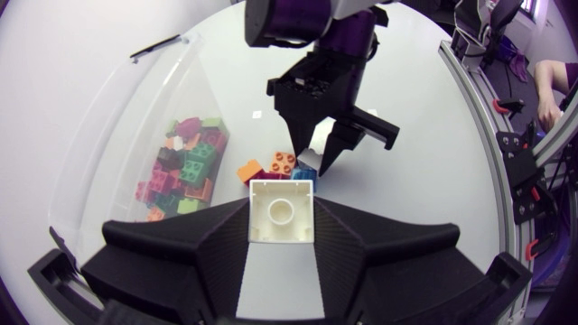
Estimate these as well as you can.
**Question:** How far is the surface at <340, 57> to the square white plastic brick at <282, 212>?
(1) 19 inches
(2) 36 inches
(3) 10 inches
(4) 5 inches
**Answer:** (4)

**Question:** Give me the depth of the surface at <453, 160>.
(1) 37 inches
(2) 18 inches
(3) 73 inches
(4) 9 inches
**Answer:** (4)

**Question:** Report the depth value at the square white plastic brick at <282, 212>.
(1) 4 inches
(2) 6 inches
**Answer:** (1)

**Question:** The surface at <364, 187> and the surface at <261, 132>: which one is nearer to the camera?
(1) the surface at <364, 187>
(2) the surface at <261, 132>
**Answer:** (1)

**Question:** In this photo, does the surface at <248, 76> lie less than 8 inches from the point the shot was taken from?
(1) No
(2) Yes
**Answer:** (1)

